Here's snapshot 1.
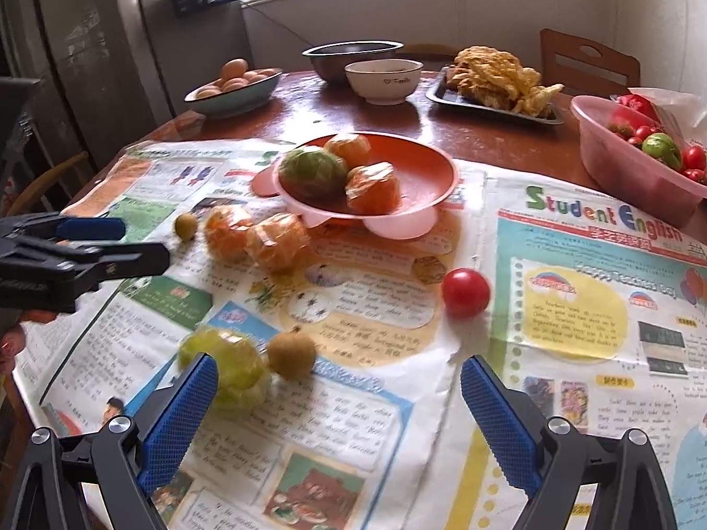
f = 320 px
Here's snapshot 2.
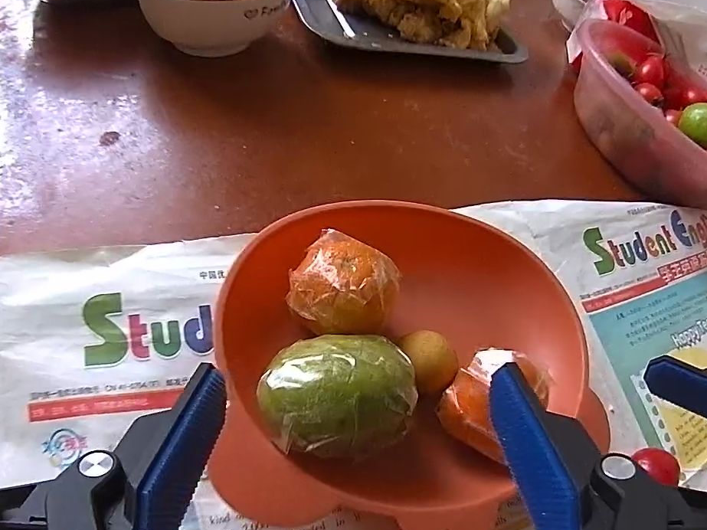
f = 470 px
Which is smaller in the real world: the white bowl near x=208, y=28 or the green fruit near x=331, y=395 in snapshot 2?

the green fruit

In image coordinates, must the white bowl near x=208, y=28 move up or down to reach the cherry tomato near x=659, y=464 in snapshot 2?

down

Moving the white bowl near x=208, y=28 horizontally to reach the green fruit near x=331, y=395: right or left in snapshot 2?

right

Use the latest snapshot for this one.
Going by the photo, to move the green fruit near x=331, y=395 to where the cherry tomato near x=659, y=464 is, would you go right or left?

right

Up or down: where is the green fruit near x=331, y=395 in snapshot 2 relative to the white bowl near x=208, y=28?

down

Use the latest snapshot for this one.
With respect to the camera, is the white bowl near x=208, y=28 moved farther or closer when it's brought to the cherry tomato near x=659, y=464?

closer

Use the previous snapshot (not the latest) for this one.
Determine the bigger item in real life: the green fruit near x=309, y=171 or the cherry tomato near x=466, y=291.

the green fruit

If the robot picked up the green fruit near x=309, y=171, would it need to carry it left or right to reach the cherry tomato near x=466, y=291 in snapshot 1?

right

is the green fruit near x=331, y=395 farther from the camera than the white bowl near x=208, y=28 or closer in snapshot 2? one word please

closer

